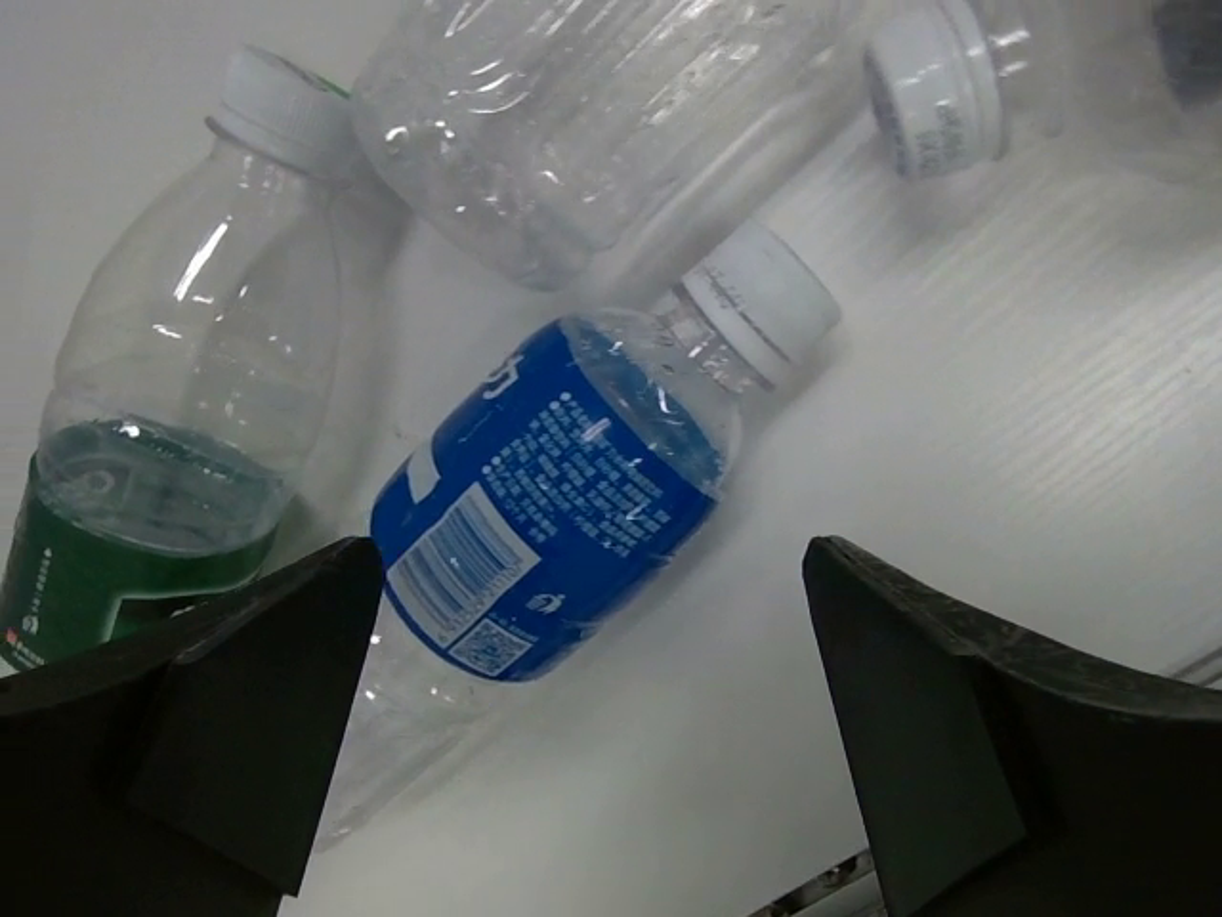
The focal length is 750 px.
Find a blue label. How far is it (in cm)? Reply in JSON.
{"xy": [520, 530], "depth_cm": 15.4}
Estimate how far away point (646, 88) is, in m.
0.18
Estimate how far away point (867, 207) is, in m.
0.18
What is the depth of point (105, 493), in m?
0.18
